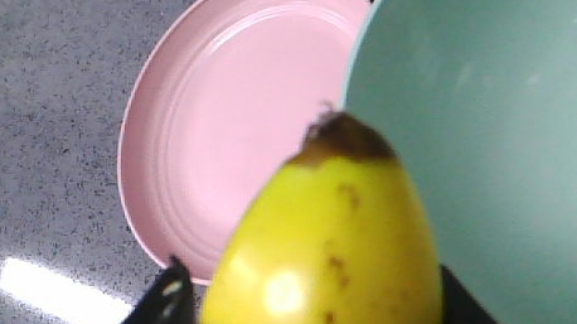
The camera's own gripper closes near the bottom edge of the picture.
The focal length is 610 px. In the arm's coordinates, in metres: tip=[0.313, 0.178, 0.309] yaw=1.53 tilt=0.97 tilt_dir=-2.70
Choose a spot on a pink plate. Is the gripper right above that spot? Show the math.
Pink plate: pixel (232, 86)
Where the gripper would land: (300, 309)
Error right in the image ≈ -0.160 m
Error up in the image ≈ 0.191 m
Image right, in the arm's axes = (cos(yaw), sin(yaw)) = (cos(1.53), sin(1.53)) = (0.041, 0.999)
Image up, in the arm's axes = (-sin(yaw), cos(yaw)) = (-0.999, 0.041)
Move = error right * image right + error up * image up = -0.160 * (0.041, 0.999) + 0.191 * (-0.999, 0.041) = (-0.197, -0.152) m
New position = tip + move = (0.313, 0.178) + (-0.197, -0.152) = (0.116, 0.026) m
Length of the move = sqrt((-0.197)^2 + (-0.152)^2) = 0.249 m
Lined up (within 0.02 m)? 0.249 >= 0.02, so no
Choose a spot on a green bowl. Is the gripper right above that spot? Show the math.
Green bowl: pixel (523, 67)
Where the gripper would land: (300, 309)
Error right in the image ≈ 0.021 m
Error up in the image ≈ 0.128 m
Image right, in the arm's axes = (cos(yaw), sin(yaw)) = (cos(1.53), sin(1.53)) = (0.041, 0.999)
Image up, in the arm's axes = (-sin(yaw), cos(yaw)) = (-0.999, 0.041)
Move = error right * image right + error up * image up = 0.021 * (0.041, 0.999) + 0.128 * (-0.999, 0.041) = (-0.127, 0.026) m
New position = tip + move = (0.313, 0.178) + (-0.127, 0.026) = (0.186, 0.204) m
Length of the move = sqrt((-0.127)^2 + 0.026^2) = 0.130 m
Lined up (within 0.02 m)? 0.130 >= 0.02, so no
